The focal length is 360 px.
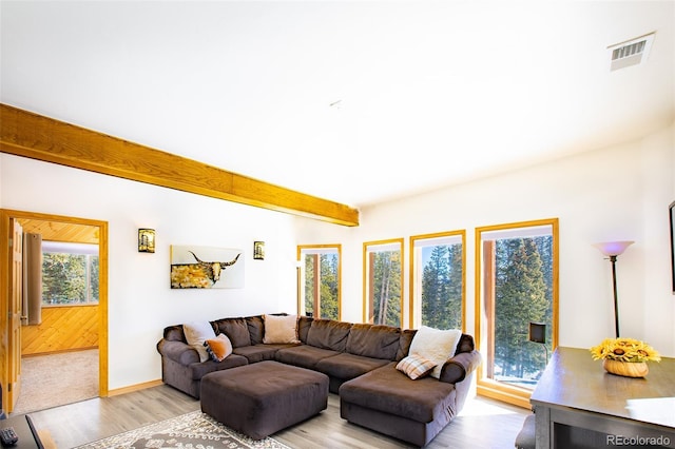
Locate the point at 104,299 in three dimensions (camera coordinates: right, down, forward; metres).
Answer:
(-2.81, 0.91, 4.39)

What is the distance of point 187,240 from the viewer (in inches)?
209

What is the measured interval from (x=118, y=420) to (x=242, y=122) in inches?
125

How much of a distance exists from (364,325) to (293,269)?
2.33 metres

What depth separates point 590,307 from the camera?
12.0 feet

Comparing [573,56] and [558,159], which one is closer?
[573,56]

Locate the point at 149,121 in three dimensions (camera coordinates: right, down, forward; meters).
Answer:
(-1.45, -0.79, 2.81)

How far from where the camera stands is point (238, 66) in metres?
2.12

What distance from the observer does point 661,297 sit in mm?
3211

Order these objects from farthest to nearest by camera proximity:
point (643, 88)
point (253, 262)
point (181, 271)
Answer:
point (253, 262), point (181, 271), point (643, 88)

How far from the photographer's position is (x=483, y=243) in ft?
15.2

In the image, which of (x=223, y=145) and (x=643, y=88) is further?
(x=223, y=145)

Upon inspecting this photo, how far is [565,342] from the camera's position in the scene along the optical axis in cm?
379

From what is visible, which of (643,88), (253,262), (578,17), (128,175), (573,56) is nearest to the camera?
(578,17)

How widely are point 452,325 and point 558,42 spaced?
3810mm

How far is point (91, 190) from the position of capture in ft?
14.4

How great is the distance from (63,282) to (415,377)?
7286 mm

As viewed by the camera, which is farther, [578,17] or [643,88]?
[643,88]

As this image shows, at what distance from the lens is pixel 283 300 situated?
22.1 ft

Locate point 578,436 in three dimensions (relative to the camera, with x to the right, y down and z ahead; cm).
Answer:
(128, 113, 193)

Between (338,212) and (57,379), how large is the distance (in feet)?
15.0

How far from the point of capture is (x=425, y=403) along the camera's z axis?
10.00 ft

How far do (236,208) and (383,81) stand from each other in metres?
4.28
